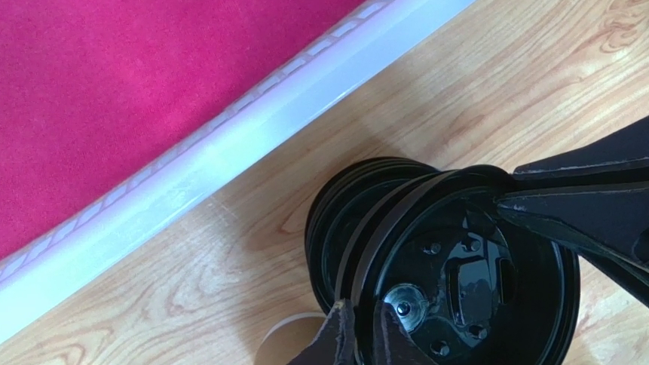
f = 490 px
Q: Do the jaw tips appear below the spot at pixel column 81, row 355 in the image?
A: nope
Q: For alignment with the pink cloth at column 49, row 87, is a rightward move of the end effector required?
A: nope
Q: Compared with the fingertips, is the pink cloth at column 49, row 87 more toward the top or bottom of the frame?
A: top
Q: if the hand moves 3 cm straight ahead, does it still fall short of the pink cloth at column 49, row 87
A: yep
